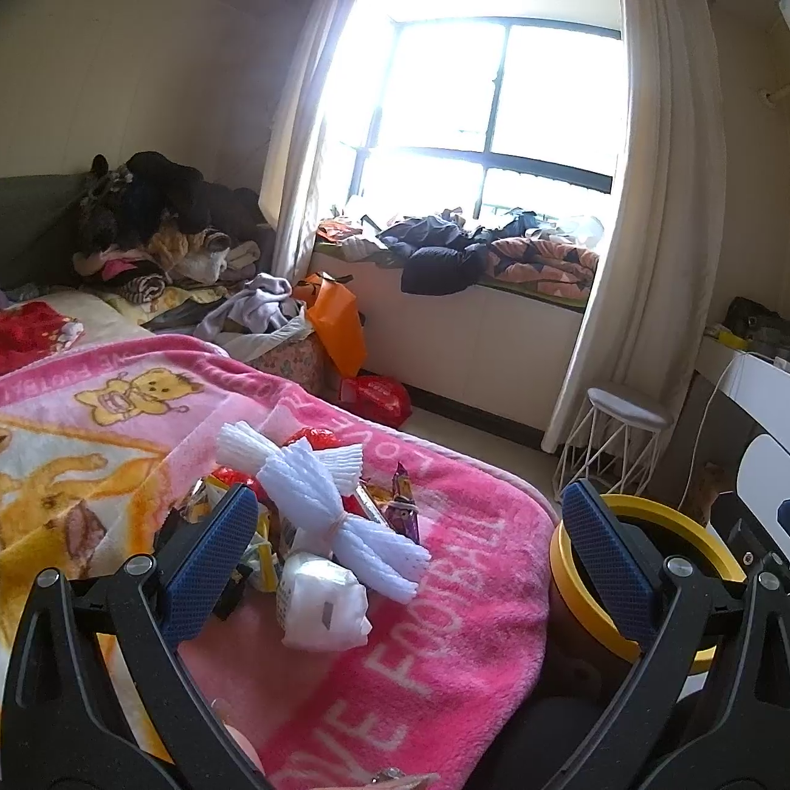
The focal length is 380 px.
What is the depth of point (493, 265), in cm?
149.8
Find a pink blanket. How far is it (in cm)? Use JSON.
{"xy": [436, 656], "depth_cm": 22.4}
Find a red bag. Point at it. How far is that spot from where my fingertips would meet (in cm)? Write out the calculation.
Where the fingertips would meet: at (405, 484), depth ≈ 13.1 cm
Red bag: at (374, 395), depth ≈ 165.6 cm
Ahead = object depth − fingertip depth = 165.6 − 13.1 = 152.5 cm
Right of the fingertips ≈ -14.0 cm
Down from the fingertips ≈ 0.3 cm
Straight-line distance = √(ahead² + right² + down²) = √(152.5² + (-14.0)² + 0.3²) = 153.1 cm
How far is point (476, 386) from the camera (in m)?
1.69
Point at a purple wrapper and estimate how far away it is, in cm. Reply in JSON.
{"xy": [401, 507], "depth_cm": 34.3}
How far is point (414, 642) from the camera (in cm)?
23.2
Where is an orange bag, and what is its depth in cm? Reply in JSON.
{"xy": [338, 328], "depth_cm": 157.3}
